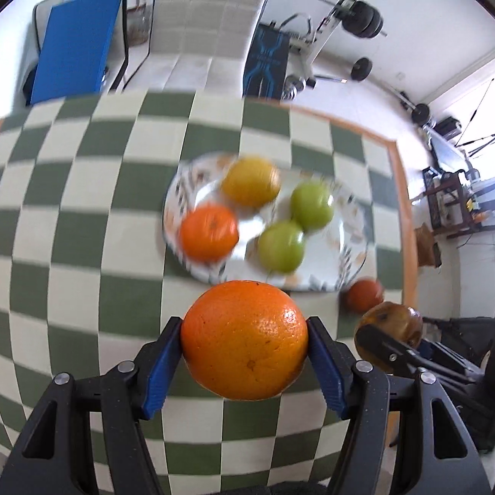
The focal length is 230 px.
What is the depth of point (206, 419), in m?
0.254
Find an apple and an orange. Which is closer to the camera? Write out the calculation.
Apple: at (282, 239), depth ~ 24.8 cm
Orange: at (244, 332), depth ~ 9.0 cm
Comparison: 9.0 < 24.8
Closer to the camera: orange
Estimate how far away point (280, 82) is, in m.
1.049
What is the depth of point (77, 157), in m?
0.249
